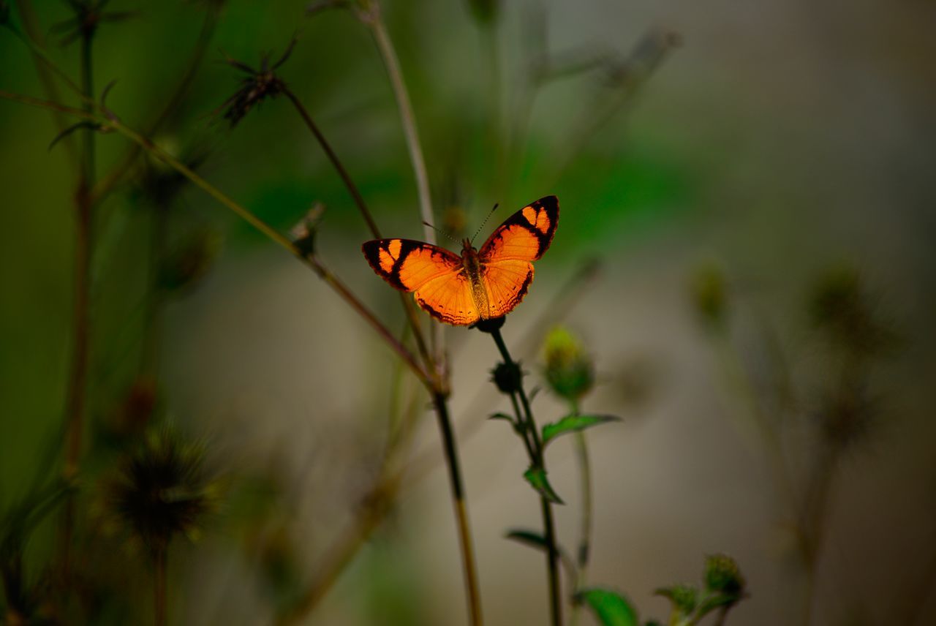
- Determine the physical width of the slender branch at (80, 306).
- 3 mm
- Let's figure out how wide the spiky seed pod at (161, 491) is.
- 26 mm
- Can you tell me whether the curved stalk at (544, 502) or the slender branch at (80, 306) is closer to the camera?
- the curved stalk
